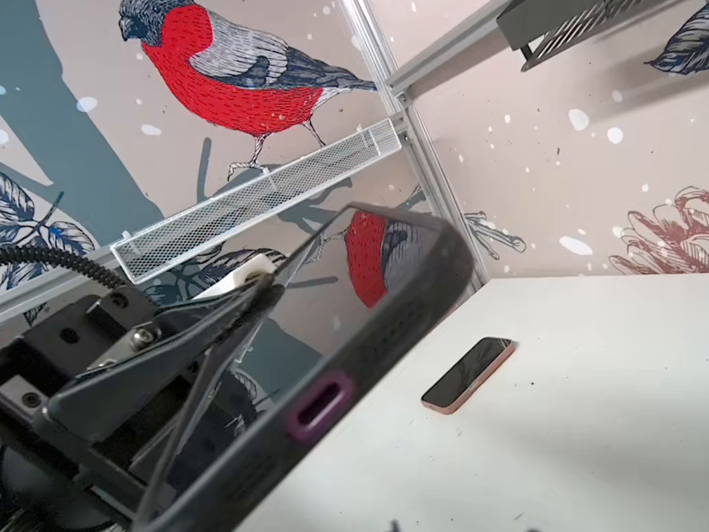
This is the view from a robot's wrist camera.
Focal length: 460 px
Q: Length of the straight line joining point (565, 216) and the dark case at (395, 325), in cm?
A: approximately 75.3cm
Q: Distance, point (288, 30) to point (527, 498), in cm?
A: approximately 78.6cm
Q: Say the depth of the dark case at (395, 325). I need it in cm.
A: approximately 7.6cm
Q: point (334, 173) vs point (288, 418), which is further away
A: point (334, 173)
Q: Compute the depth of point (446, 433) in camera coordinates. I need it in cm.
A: approximately 56.6cm
